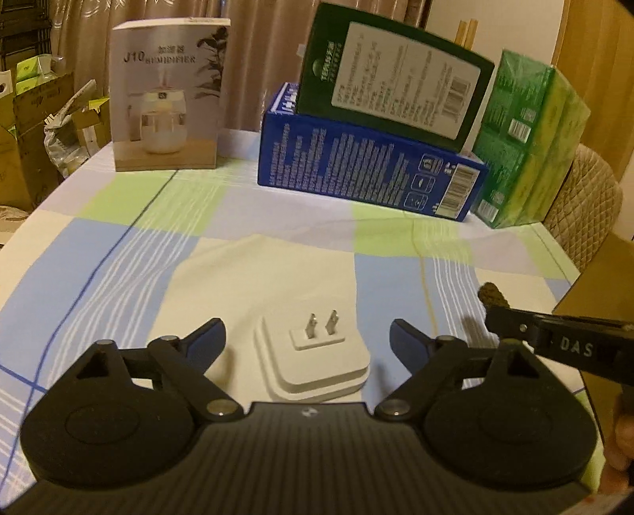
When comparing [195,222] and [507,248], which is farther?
[507,248]

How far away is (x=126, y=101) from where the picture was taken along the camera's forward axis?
0.250 meters

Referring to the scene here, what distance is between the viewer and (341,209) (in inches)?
12.84

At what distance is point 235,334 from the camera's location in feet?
0.609

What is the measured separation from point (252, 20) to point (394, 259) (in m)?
1.214

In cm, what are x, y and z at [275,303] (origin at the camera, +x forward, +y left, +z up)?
(21.2, 2.4, -3.8)

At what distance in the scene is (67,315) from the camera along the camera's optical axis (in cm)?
15.7

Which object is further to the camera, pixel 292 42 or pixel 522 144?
pixel 292 42

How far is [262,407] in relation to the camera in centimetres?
6.0

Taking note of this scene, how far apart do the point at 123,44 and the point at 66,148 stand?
683 mm

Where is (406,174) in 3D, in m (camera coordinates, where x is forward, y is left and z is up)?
(0.324, -0.114, 0.090)

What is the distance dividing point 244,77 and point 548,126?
3.825 ft

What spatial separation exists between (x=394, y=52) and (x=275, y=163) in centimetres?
17.5

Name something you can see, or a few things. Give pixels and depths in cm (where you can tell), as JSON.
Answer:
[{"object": "checked tablecloth", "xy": [246, 254], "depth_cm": 24.4}, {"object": "dark green box", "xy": [392, 75], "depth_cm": 25.2}, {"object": "white plug adapter", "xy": [317, 351], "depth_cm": 15.8}, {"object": "blue box", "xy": [369, 170], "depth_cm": 32.1}, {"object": "white humidifier box", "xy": [167, 95], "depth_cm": 26.2}, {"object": "hair tie", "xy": [493, 295]}]

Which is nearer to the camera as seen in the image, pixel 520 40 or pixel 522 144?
pixel 522 144

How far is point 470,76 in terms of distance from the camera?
0.793ft

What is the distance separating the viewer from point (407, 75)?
250mm

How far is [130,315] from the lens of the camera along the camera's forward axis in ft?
0.573
